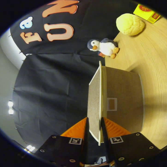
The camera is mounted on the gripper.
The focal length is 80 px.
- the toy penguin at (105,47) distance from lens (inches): 17.9
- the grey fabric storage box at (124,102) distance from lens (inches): 7.5
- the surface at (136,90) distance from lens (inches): 8.5
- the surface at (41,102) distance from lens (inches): 32.9
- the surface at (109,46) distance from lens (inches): 17.2
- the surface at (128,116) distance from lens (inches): 6.9
